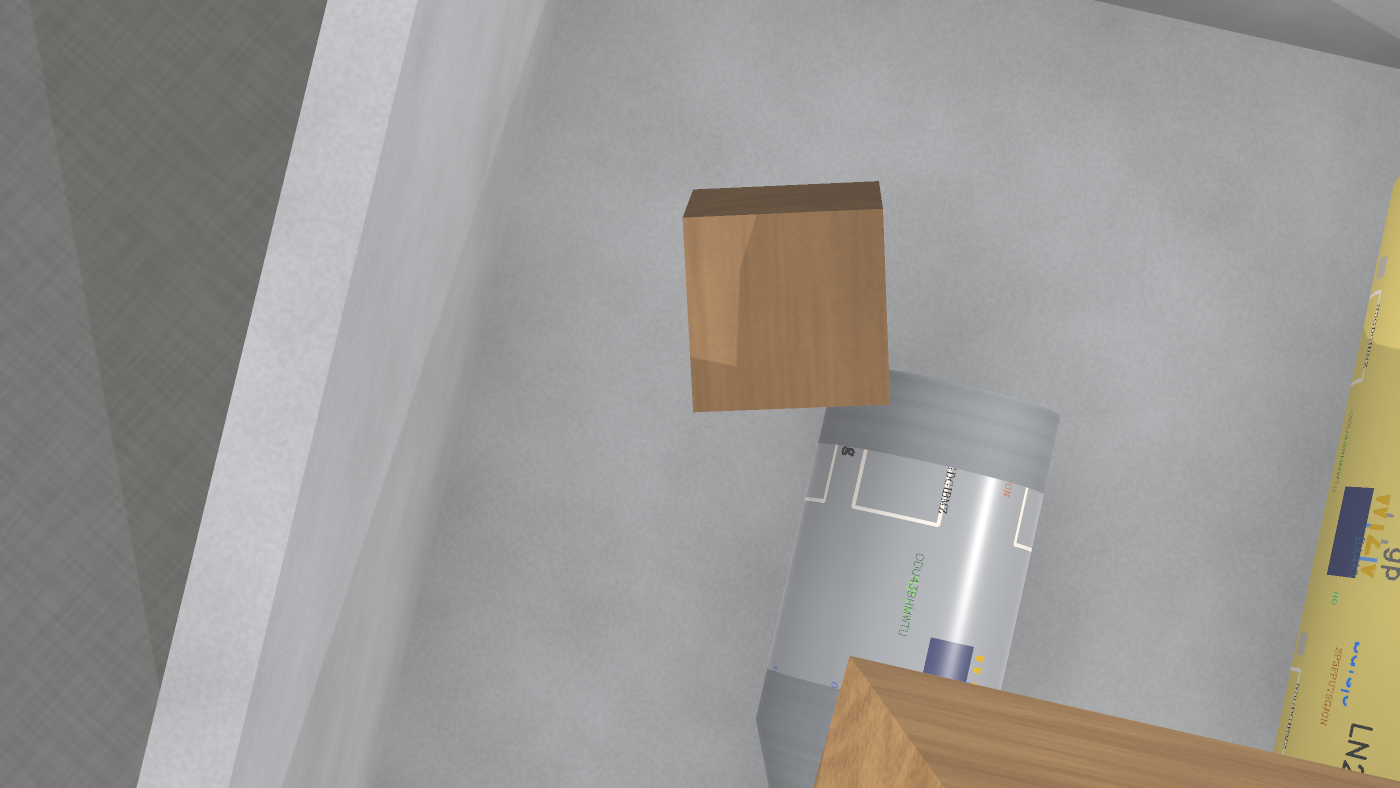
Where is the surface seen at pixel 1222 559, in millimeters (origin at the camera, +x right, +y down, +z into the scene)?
(102, 32, 487)

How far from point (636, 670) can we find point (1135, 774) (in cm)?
14.7

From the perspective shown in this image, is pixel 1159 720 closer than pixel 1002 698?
No

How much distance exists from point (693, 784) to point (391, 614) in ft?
0.24

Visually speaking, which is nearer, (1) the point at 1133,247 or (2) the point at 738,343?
(2) the point at 738,343

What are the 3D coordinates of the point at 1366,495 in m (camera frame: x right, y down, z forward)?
(0.116, 0.018, 0.434)

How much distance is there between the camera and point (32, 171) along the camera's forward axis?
0.49 meters

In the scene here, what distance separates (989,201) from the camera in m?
0.49

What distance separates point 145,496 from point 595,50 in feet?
0.41

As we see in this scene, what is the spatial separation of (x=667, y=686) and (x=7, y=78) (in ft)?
0.58

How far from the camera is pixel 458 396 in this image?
18.73 inches

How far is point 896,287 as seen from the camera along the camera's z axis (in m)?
0.49

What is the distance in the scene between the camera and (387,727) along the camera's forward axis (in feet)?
1.59

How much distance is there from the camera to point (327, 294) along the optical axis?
0.32 metres

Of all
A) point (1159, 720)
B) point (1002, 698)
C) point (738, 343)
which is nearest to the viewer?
point (1002, 698)

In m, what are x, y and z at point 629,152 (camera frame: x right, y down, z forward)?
(-0.014, -0.048, 0.492)

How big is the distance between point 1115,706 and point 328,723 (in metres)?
0.17

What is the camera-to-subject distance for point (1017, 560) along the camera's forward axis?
0.45 m

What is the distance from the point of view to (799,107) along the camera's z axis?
0.49 meters

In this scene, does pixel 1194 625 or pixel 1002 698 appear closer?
pixel 1002 698

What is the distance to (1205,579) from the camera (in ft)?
1.60

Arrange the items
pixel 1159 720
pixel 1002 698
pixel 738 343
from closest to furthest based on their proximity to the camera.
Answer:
pixel 1002 698 < pixel 738 343 < pixel 1159 720

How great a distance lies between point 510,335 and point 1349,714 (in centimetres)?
17.5
